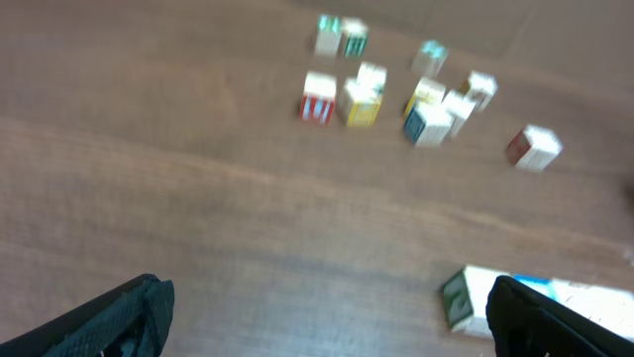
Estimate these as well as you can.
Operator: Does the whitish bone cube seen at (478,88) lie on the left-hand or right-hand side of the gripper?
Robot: right
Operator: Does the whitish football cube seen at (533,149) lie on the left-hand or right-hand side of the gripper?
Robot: right
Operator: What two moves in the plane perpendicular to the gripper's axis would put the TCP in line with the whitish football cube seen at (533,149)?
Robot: right by 21.5 cm / down by 4.1 cm
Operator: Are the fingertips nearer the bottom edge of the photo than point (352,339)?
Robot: no
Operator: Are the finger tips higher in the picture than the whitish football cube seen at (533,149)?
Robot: no
